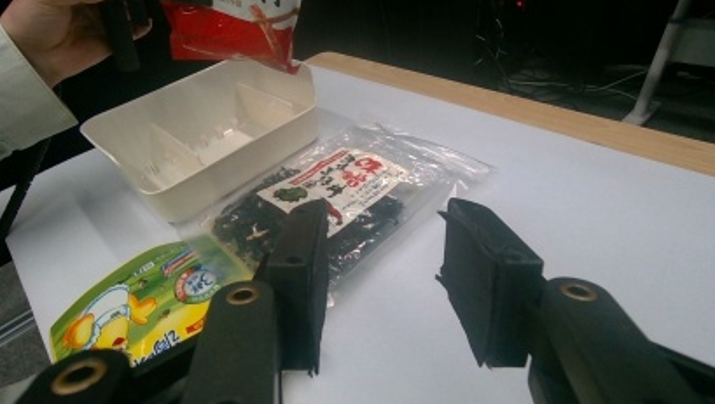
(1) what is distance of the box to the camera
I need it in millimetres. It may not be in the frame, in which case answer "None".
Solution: 504 millimetres
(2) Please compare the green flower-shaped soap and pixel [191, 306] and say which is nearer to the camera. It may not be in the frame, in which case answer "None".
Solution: None
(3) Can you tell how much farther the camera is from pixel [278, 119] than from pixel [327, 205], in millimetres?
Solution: 130 millimetres
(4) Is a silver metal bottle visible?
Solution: no
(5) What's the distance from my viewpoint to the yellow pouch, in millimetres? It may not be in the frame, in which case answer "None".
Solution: 304 millimetres
